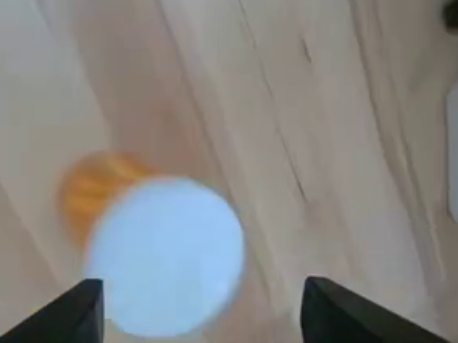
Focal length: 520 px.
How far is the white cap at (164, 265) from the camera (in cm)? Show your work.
True size ≈ 4.6 cm
Endpoints: (164, 177), (164, 337)
Size in the image = 337 - 177 = 160 px
Depth = focal length · true size / size in the image = 520 · 4.6 / 160 = 14.9 cm
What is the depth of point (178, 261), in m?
0.14
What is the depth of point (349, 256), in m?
0.25
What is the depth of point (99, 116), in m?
0.19
